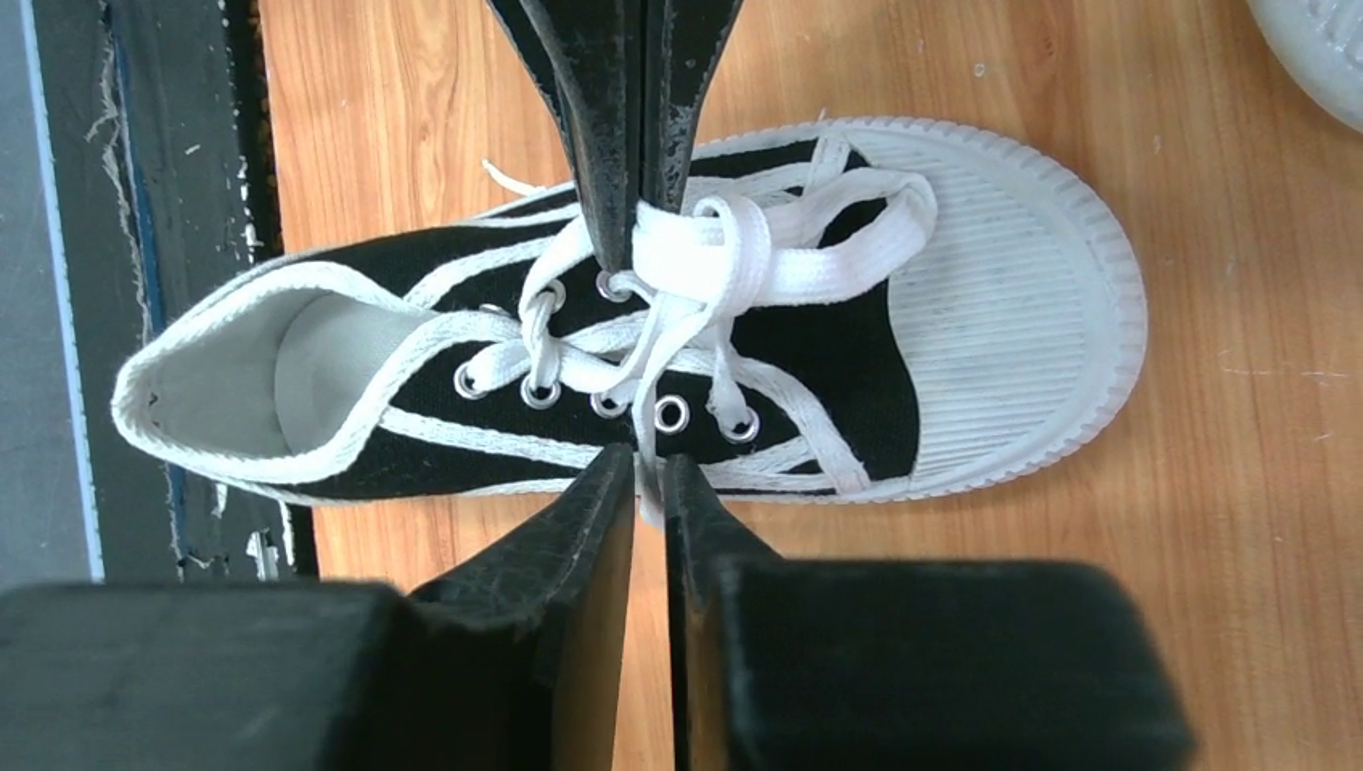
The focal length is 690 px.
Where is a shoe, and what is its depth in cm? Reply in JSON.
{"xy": [381, 405], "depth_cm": 15.1}
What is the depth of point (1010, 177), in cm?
13.8
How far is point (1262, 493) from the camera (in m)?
0.155
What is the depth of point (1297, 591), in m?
0.153
